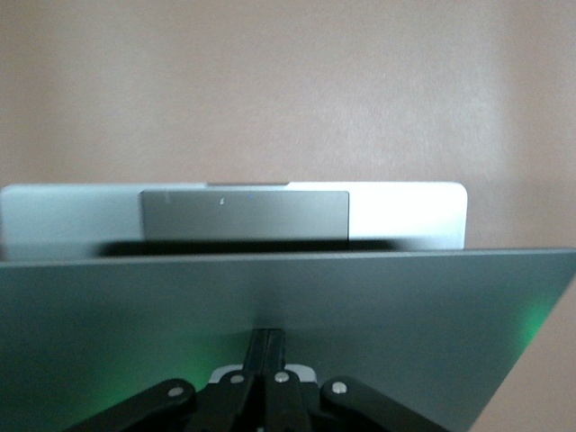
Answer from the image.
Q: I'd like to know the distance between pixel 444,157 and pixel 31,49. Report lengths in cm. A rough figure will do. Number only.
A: 28
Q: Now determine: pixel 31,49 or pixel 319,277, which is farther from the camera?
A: pixel 31,49
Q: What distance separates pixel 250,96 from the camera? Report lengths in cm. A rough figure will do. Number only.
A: 23
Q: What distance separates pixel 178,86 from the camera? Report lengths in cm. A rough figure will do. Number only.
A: 22
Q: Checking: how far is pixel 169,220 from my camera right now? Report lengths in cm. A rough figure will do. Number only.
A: 23
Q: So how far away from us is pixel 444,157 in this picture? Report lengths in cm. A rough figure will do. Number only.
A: 24
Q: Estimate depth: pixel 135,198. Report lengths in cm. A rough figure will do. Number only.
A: 22
